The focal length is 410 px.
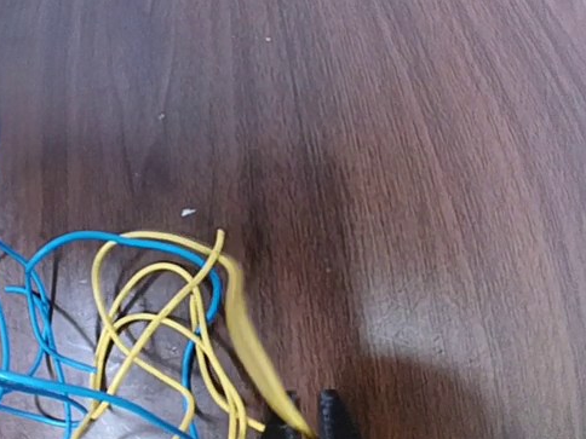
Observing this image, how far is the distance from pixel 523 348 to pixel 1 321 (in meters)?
0.186

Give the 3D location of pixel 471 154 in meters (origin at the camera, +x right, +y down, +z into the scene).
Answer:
(0.061, -0.022, 0.129)

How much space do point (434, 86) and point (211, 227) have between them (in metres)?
0.092

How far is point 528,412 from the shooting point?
0.109 m

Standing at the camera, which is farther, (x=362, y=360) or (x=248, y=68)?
(x=248, y=68)

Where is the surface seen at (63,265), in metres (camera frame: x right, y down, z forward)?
(-0.083, 0.018, 0.133)

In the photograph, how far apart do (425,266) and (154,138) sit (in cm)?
10.3

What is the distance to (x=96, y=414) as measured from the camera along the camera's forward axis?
0.121m

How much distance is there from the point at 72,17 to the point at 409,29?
0.504ft

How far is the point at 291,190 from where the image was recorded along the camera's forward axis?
132mm

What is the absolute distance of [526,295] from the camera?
4.63 inches

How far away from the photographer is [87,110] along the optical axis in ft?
0.479

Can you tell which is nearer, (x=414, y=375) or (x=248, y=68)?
(x=414, y=375)

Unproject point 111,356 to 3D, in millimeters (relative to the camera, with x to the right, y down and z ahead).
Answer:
(-61, 47, 125)

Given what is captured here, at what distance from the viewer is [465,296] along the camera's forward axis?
4.72 inches

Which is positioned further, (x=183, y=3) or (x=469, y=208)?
(x=183, y=3)

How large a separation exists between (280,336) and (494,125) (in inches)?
4.03

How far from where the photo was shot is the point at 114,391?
0.396ft

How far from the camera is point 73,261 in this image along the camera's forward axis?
13.3 centimetres

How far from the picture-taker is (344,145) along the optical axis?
13.4cm

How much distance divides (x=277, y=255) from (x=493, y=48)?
11.4cm
